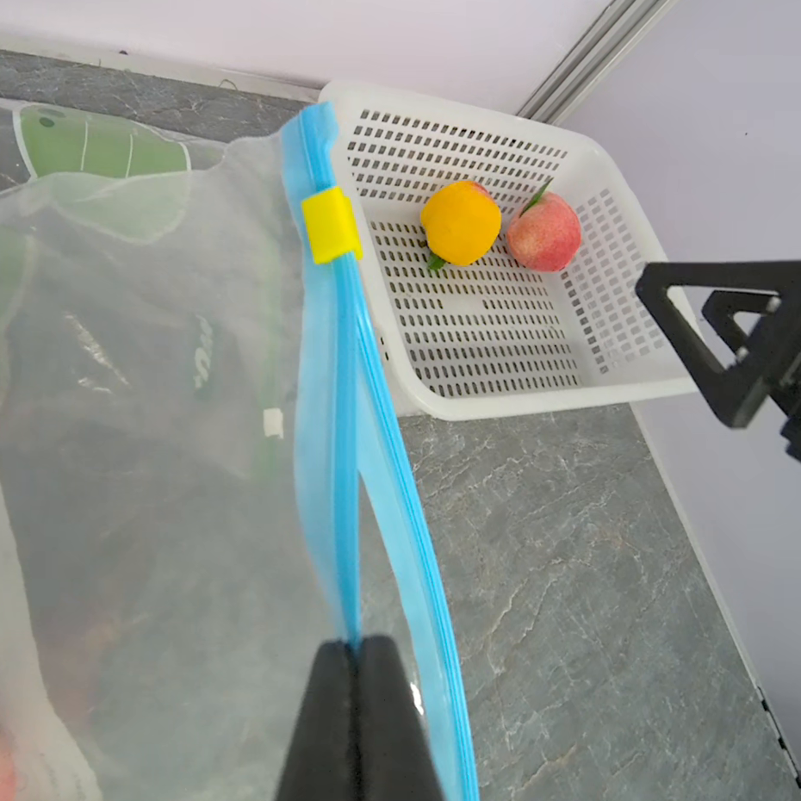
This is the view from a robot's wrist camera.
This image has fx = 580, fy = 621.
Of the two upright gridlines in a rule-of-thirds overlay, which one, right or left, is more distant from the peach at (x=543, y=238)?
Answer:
left
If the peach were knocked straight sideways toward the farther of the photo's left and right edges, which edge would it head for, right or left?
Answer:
left
